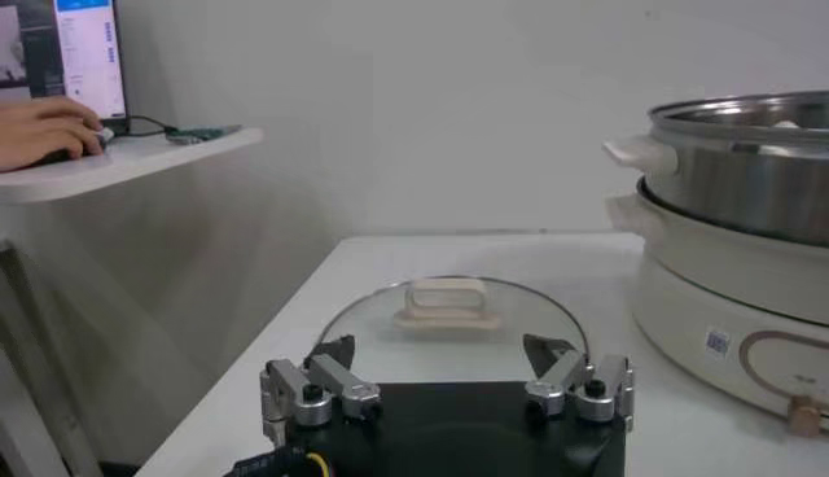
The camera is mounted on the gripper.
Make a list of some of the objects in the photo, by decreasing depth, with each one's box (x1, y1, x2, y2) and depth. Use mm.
computer monitor: [0, 0, 127, 130], 722 mm
glass pot lid: [320, 277, 588, 382], 475 mm
white electric cooker: [608, 188, 829, 436], 312 mm
stainless steel steamer pot: [605, 91, 829, 246], 282 mm

